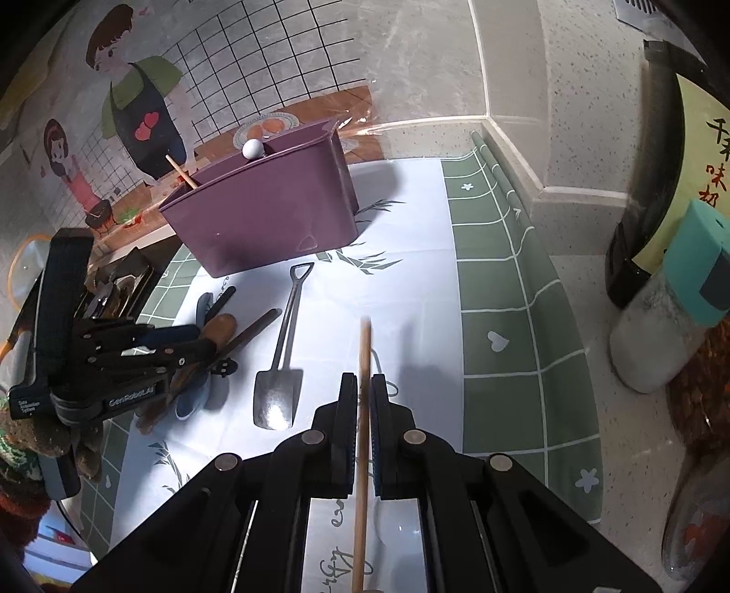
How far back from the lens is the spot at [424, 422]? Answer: 0.150 m
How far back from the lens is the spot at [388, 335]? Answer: 0.192 m
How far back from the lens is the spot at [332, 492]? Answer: 0.065 m
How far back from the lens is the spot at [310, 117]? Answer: 0.317 m
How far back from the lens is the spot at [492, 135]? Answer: 0.244 m
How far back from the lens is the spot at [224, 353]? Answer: 0.217 m
